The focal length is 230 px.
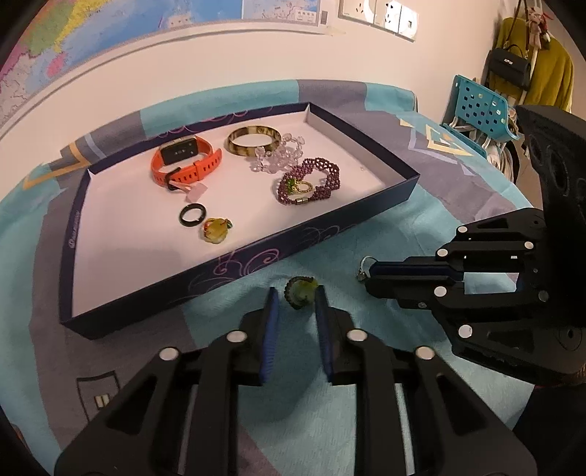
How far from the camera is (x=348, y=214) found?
15.3cm

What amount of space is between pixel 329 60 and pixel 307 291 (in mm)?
411

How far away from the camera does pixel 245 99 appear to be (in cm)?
29.2

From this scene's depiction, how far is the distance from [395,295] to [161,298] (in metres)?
0.134

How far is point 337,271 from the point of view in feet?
0.484

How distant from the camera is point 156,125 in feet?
0.801

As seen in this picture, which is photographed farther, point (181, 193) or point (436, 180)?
point (436, 180)

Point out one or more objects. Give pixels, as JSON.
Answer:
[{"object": "green ring", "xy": [301, 291]}, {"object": "orange watch", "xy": [185, 163]}]

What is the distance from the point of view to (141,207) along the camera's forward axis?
0.546ft

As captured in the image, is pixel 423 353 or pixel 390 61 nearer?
pixel 423 353

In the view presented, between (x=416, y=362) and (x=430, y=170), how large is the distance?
0.863ft

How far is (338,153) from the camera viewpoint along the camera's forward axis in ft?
0.795

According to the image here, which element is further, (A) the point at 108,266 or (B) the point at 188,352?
(A) the point at 108,266

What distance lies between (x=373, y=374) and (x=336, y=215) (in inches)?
4.08

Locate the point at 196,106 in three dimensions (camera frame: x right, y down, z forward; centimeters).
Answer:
(-14.0, -18.5, 26.0)

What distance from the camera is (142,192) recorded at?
7.00 inches

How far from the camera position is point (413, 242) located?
168mm

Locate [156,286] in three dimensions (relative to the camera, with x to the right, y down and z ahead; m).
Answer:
(-0.071, 0.026, 0.098)
